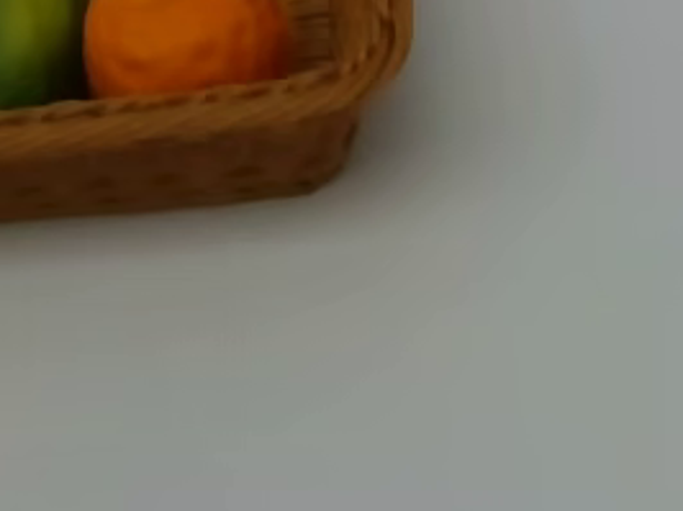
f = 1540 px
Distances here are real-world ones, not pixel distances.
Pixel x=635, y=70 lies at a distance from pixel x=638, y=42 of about 1.7 centimetres.
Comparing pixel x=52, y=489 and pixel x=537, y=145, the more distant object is pixel x=537, y=145.
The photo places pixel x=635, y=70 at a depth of 58.4 centimetres.
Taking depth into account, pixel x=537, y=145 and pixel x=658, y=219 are 5.6 centimetres apart.
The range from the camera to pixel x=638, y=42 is 59.6 centimetres.
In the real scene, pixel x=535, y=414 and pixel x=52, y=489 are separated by 15.1 centimetres, point to point.
